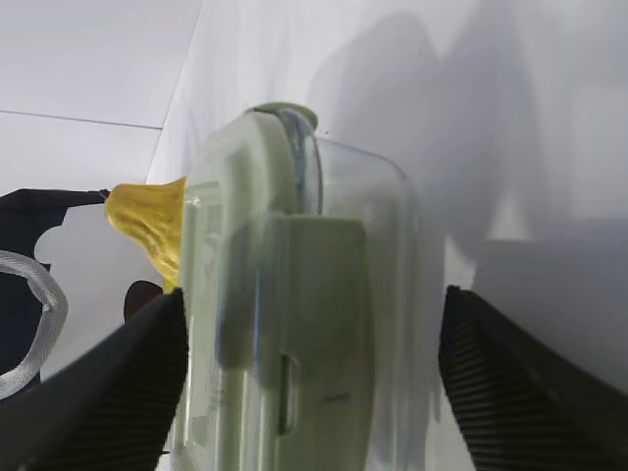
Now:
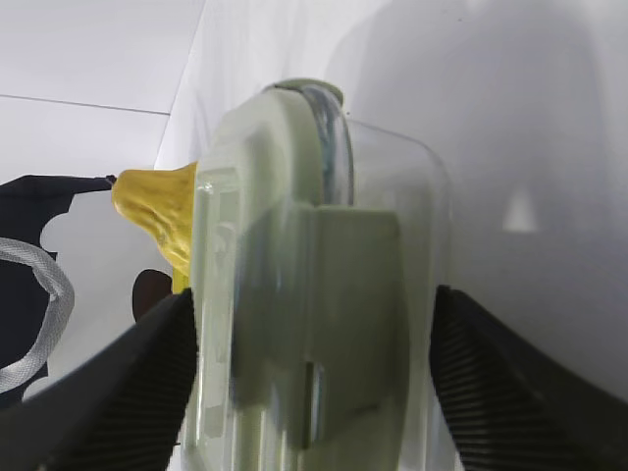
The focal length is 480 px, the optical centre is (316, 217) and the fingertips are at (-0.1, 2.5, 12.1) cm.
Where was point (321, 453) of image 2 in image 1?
[295, 438]
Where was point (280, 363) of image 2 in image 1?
[258, 357]
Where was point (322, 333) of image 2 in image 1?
[297, 326]
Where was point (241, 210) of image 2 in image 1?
[224, 221]
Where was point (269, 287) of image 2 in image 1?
[249, 289]
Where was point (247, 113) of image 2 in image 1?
[230, 133]
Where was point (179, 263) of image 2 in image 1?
[169, 273]
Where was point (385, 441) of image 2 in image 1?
[354, 428]
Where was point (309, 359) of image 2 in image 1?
[284, 352]
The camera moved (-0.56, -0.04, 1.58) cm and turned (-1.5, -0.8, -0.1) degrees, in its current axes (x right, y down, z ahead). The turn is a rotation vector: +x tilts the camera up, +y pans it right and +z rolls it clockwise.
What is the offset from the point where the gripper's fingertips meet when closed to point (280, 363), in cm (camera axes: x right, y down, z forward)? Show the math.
Match in image 1: (258, 357)
Lens distortion: small
Without the rotation = (258, 357) rotated by (1.5, 0.8, 0.1) degrees = (265, 343)
Parallax in y = 343 - 363 = -20 px
Pixels from centre = 343 - 217 = 126 px
Depth = (focal length × move down - pixels from centre × move ahead) / parallax = (480 × (-0.04) - 126 × 1.58) / (-20) = (-19.2 - 199.08) / (-20) = -218.28 / (-20) = 10.9 cm
Right of the camera = (x - centre x) × depth / focal length = (280 - 316) × 10.9 / 480 = -0.8 cm
Down from the camera = (y - centre y) × depth / focal length = (363 - 217) × 10.9 / 480 = 3.3 cm
From the fingertips = (right, down, depth) - fingertips = (-0.8, 3.3, 10.9) - (-0.1, 2.5, 12.1) = (-0.7, 0.8, -1.2) cm
Would the fingertips close on that exact spot? yes
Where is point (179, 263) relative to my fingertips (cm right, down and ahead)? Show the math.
Match in image 1: (169, 273)
Lens distortion: small
Without the rotation = (169, 273) rotated by (1.5, 0.8, 0.1) degrees = (177, 260)
Parallax in y = 260 - 263 = -3 px, too small to triangulate
Depth by eye ≈ 27.7 cm
Right of the camera = (x - centre x) × depth / focal length = (179 - 316) × 27.7 / 480 = -7.9 cm
Down from the camera = (y - centre y) × depth / focal length = (263 - 217) × 27.7 / 480 = 2.7 cm
From the fingertips = (right, down, depth) - fingertips = (-7.9, 2.7, 27.7) - (-0.1, 2.5, 12.1) = (-7.8, 0.2, 15.6) cm
Would the fingertips close on that exact spot? no
